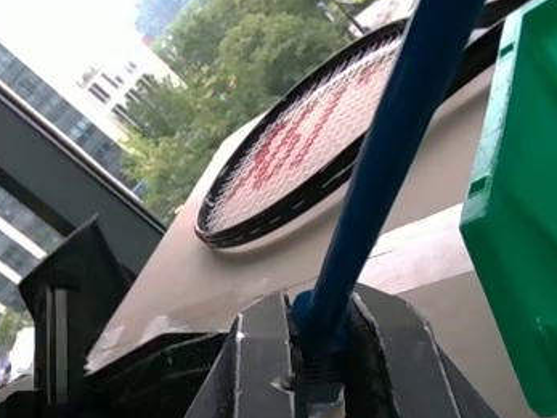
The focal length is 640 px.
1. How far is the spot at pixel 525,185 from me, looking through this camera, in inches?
8.8 in
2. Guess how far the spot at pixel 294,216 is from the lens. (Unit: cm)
53.5 cm
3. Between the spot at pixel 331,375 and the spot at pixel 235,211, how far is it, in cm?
54.3 cm
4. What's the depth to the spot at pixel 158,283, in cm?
71.6 cm
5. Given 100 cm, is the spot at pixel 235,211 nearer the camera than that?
Yep
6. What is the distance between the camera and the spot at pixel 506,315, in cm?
19.7 cm
